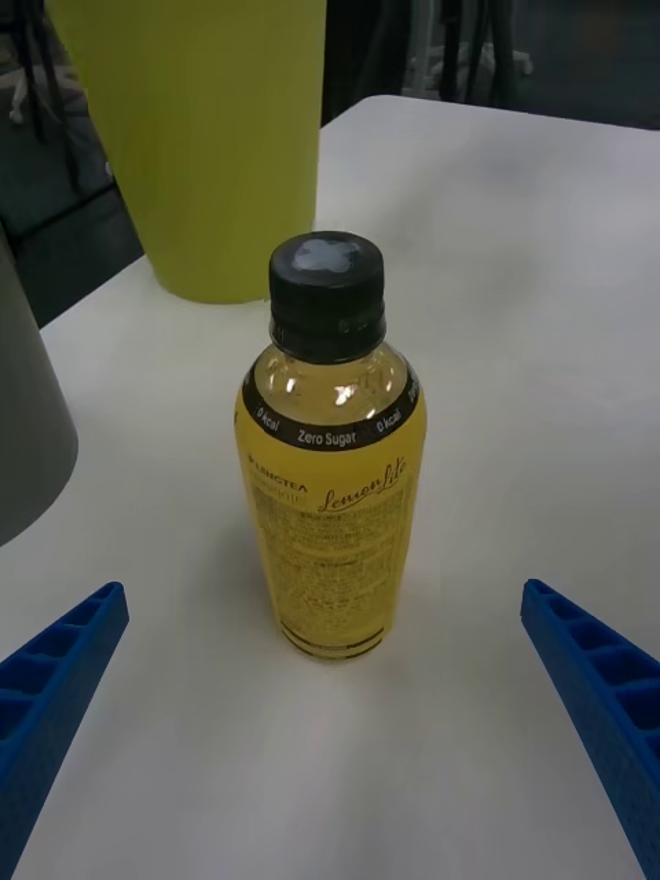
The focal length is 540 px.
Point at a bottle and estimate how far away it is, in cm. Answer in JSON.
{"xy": [332, 453], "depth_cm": 15.2}
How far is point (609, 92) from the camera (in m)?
3.141
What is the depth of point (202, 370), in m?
0.423
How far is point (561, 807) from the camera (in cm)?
23.0
